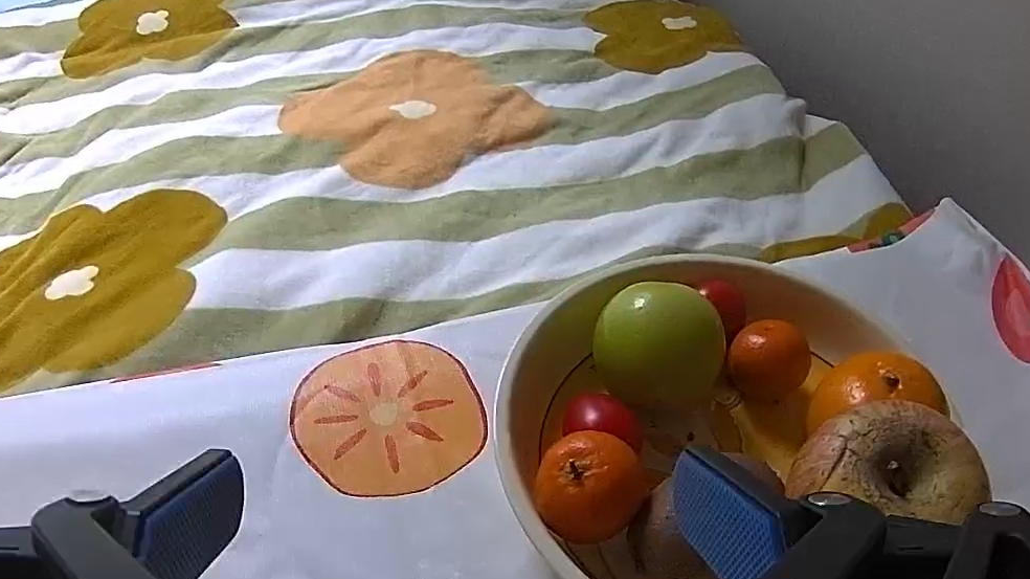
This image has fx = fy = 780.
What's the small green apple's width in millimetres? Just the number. 54
